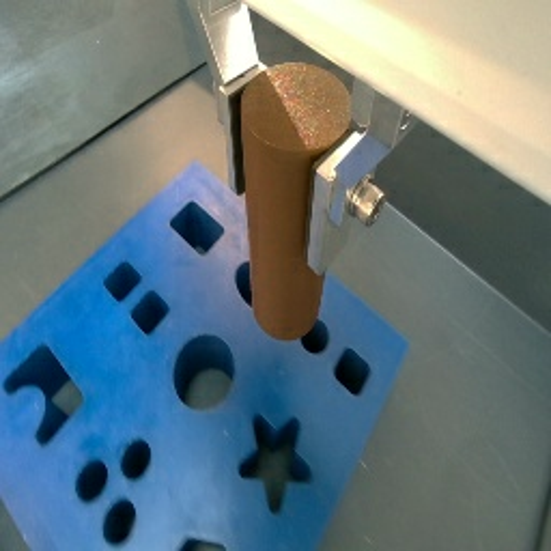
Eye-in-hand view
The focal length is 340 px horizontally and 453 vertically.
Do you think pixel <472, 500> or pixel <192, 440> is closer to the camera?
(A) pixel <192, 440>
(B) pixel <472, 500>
A
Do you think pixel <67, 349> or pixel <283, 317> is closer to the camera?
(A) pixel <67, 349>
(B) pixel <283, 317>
B
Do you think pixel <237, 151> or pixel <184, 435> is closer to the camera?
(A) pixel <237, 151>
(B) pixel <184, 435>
A
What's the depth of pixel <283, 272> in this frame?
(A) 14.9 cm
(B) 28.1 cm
A
